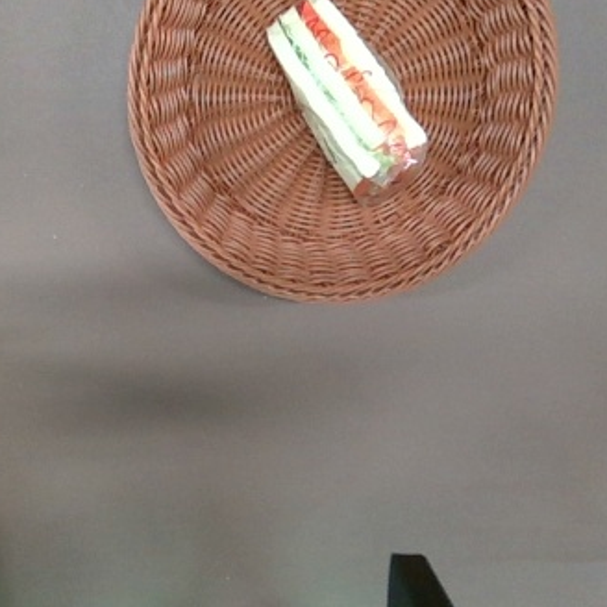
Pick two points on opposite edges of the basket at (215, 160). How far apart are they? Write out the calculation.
Real size ≈ 29.1 cm
Edge pixels: (128, 91), (556, 91)
Size in the image = 556 - 128 = 428 px
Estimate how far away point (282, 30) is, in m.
0.491
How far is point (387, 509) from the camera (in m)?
0.658
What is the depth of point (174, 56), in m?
0.511
